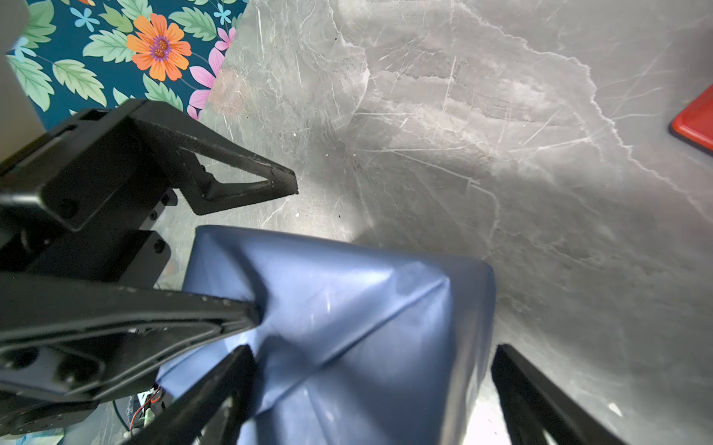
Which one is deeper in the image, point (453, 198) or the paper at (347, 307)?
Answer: That would be point (453, 198).
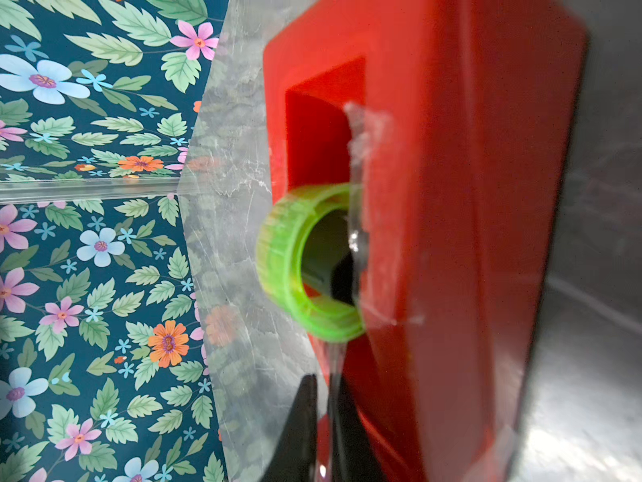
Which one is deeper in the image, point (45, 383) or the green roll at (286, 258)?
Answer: That would be point (45, 383).
